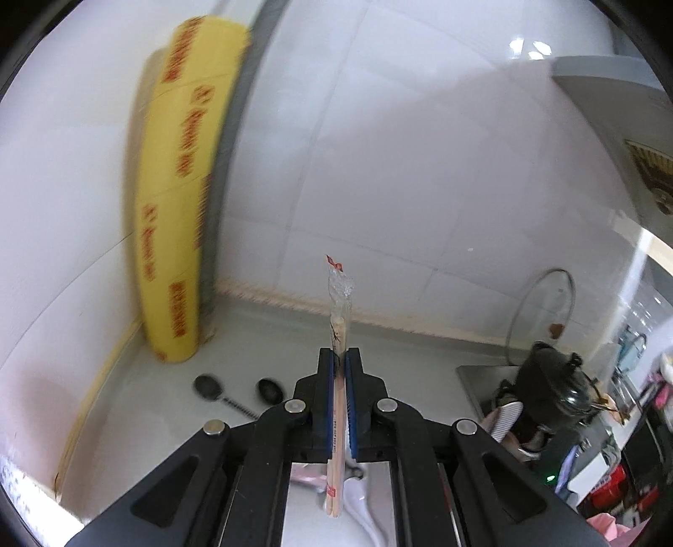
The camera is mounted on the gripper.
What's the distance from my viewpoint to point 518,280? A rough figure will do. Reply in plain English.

The depth is 53 centimetres.

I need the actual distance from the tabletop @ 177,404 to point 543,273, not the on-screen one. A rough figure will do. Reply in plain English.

Looks like 84 centimetres.

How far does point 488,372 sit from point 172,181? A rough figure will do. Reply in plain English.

Roughly 73 centimetres in a straight line.

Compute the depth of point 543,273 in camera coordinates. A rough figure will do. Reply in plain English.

Roughly 52 centimetres.

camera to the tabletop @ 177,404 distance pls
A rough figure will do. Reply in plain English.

I'd say 29 centimetres.

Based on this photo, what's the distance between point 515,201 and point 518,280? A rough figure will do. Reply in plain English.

They're about 21 centimetres apart.

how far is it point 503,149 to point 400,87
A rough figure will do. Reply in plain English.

Straight line: 23 centimetres.

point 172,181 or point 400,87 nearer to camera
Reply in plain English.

point 172,181

